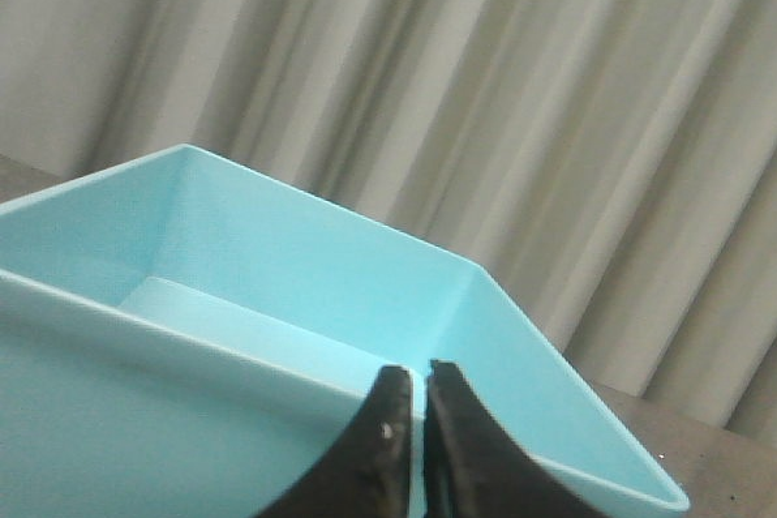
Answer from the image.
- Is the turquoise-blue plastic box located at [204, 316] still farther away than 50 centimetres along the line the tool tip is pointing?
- No.
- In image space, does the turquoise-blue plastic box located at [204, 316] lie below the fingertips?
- No.
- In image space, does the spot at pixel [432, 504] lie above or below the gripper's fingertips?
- Below.
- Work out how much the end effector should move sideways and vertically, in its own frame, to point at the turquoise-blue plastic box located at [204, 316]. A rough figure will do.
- Left 14 centimetres and down 12 centimetres.
